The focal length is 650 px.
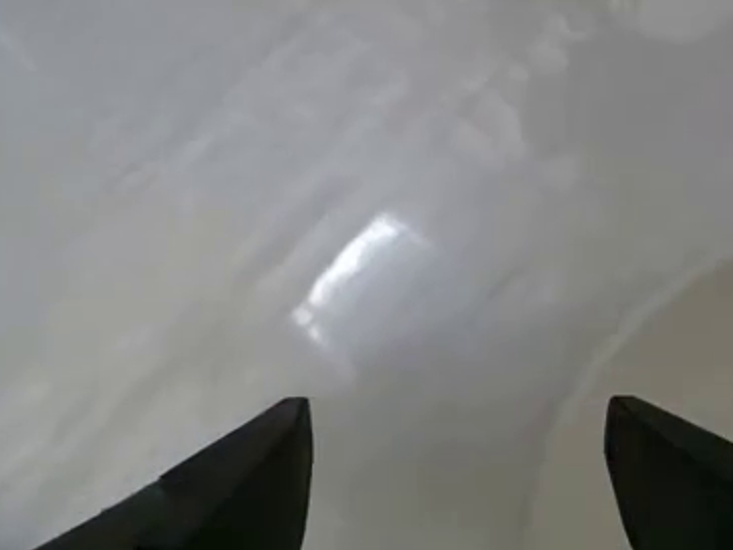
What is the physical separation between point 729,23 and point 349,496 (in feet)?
0.705

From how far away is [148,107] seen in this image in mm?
241

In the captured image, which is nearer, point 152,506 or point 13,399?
point 152,506

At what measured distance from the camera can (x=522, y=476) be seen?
21.0 centimetres

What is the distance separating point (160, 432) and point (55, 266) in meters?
0.069

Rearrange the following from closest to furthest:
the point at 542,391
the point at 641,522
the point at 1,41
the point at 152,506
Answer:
the point at 152,506 → the point at 641,522 → the point at 542,391 → the point at 1,41

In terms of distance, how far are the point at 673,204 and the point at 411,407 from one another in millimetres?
115

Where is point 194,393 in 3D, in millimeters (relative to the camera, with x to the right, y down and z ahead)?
(-58, 40, 222)

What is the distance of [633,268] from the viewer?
0.220 m

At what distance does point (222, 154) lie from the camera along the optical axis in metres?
0.236

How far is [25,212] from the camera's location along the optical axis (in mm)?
237

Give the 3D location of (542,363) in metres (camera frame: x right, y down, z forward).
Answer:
(0.060, 0.030, 0.216)

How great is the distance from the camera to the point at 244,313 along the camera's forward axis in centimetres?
22.6

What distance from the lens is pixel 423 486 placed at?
0.212 meters

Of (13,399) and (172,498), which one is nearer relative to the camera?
(172,498)

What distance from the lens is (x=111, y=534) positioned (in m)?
0.062

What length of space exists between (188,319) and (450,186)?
0.101 m

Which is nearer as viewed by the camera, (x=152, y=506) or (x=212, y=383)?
(x=152, y=506)

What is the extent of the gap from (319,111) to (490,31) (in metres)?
0.068

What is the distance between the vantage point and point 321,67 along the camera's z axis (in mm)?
240

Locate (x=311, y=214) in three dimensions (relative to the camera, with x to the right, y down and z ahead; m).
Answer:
(-0.019, -0.021, 0.230)

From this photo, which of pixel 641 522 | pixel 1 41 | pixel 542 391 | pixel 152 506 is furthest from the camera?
pixel 1 41

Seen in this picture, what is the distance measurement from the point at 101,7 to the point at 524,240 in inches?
6.94
